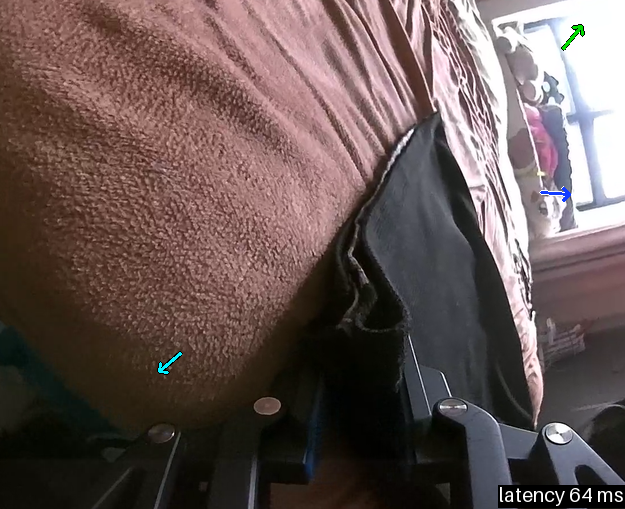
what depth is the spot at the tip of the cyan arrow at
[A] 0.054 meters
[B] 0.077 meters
[B] 0.077 meters
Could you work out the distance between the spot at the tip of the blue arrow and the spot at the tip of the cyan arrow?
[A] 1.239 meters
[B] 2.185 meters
[B] 2.185 meters
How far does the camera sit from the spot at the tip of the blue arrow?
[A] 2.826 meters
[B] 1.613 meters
[B] 1.613 meters
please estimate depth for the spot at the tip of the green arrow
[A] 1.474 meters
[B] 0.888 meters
[A] 1.474 meters
